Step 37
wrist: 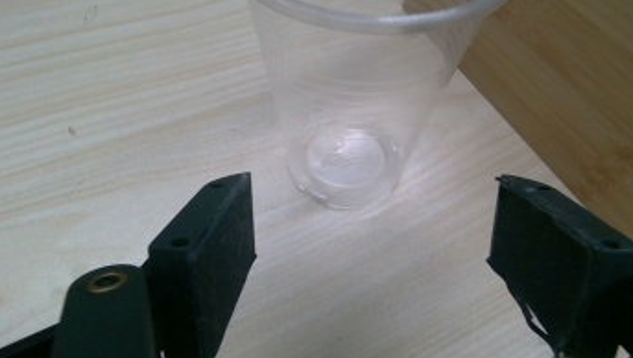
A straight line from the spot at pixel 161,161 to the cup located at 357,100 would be 105 millimeters long.
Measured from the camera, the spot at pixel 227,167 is 173 millimeters away.
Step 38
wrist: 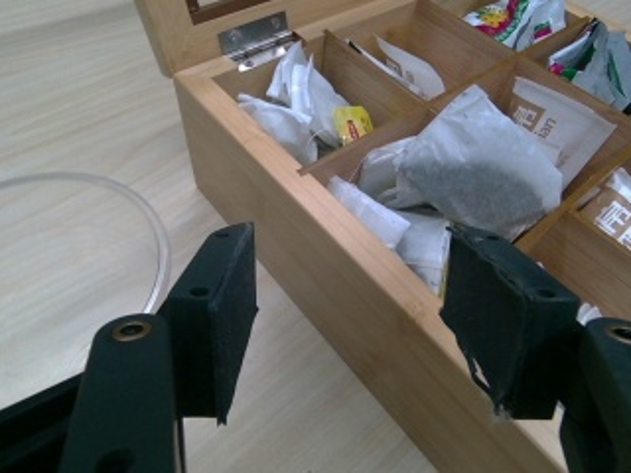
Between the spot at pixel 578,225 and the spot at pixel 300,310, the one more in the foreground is the spot at pixel 578,225.
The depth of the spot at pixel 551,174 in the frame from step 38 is 153 millimeters.
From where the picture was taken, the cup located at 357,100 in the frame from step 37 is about 103 millimeters away.
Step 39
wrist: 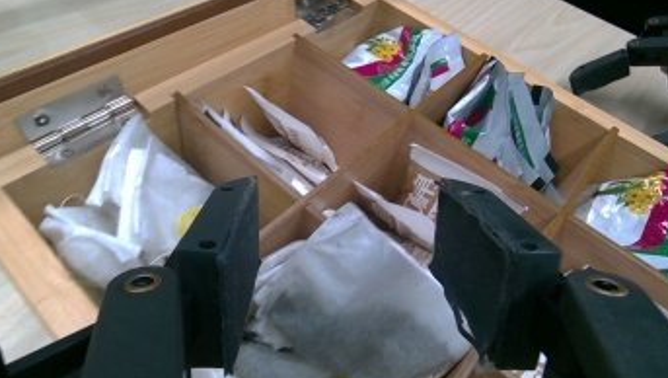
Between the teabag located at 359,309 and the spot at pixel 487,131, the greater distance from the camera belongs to the spot at pixel 487,131.
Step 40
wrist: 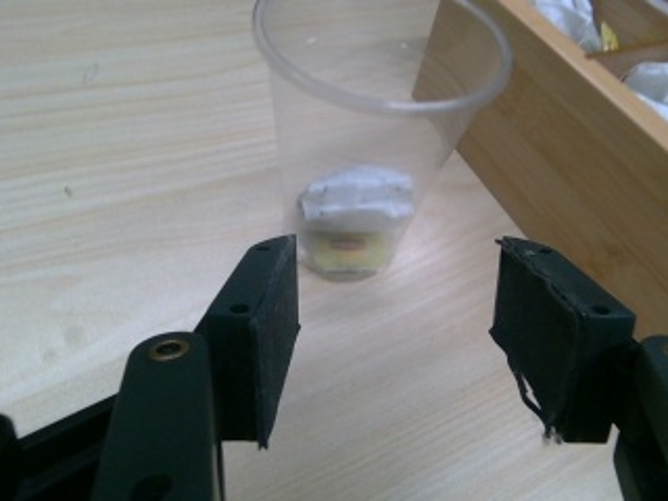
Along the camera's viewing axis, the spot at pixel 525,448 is 155 millimeters out.
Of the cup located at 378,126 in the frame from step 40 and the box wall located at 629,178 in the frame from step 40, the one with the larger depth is the box wall.
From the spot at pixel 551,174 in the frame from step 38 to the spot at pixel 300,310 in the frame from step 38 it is 122 millimeters.
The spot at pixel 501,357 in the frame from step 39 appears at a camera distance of 78 millimeters.
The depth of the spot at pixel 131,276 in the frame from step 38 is 213 millimeters.
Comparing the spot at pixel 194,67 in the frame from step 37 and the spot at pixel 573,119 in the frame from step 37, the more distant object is the spot at pixel 194,67 in the frame from step 37.
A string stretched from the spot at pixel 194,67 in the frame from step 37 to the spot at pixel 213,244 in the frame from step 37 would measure 152 millimeters.
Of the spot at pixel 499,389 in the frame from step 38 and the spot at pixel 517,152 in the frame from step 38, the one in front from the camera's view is the spot at pixel 499,389 in the frame from step 38.
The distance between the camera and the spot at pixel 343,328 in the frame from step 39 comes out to 114 millimeters.
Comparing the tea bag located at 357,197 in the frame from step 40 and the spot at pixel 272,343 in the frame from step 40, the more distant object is the tea bag located at 357,197 in the frame from step 40.
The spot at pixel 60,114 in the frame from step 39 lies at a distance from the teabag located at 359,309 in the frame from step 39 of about 124 millimeters.
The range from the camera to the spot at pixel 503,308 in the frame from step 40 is 101 millimeters.
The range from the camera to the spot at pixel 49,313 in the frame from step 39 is 108 millimeters.
